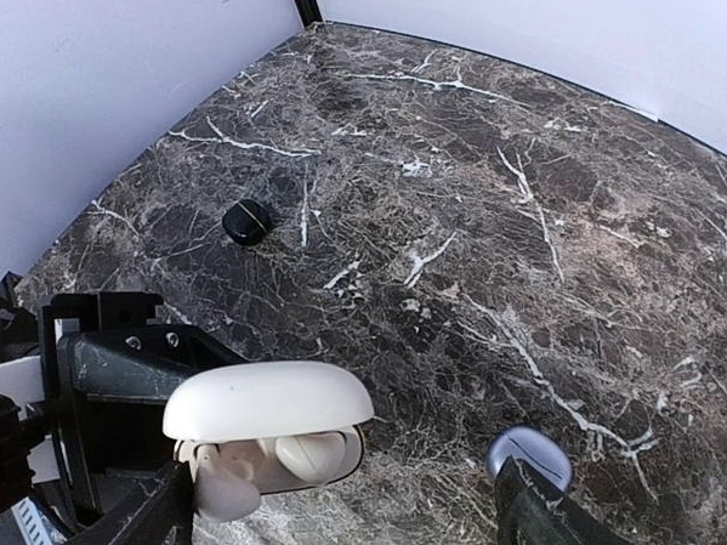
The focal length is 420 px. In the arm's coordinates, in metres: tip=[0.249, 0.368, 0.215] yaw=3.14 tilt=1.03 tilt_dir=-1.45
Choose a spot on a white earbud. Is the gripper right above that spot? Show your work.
White earbud: at (313, 456)
Where the gripper would land: (408, 503)
Offset right in the image: about -0.008 m
Offset up in the image: about 0.008 m
Image right, in the arm's axes = (cos(yaw), sin(yaw)) = (cos(3.14), sin(3.14)) = (-1.000, 0.002)
Image up, in the arm's axes = (-sin(yaw), cos(yaw)) = (-0.002, -1.000)
Move = offset right * image right + offset up * image up = -0.008 * (-1.000, 0.002) + 0.008 * (-0.002, -1.000) = (0.008, -0.008) m
Target = tip + move = (0.249, 0.368) + (0.008, -0.008) = (0.257, 0.360) m
Distance to move = sqrt(0.008^2 + (-0.008)^2) = 0.011 m
Lined up (within 0.02 m)? 0.011 < 0.02, so yes
